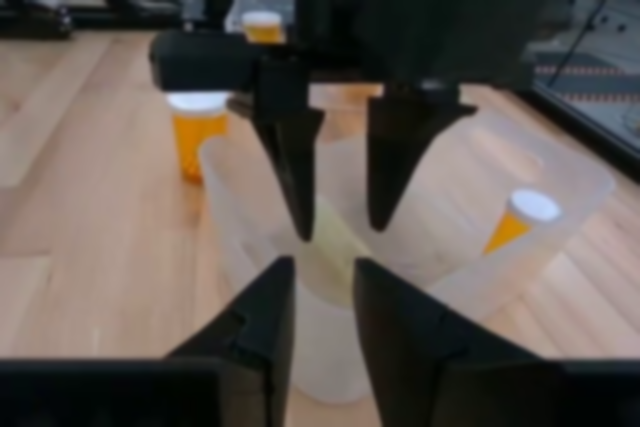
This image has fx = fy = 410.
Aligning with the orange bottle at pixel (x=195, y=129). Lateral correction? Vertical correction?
Left by 3.1 inches and up by 0.0 inches.

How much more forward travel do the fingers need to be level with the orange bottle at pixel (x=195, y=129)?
7.9 inches.

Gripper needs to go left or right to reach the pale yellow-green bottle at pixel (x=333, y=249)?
Right.

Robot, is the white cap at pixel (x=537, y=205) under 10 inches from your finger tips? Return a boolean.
True

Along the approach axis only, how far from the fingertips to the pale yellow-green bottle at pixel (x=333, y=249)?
6.2 inches.

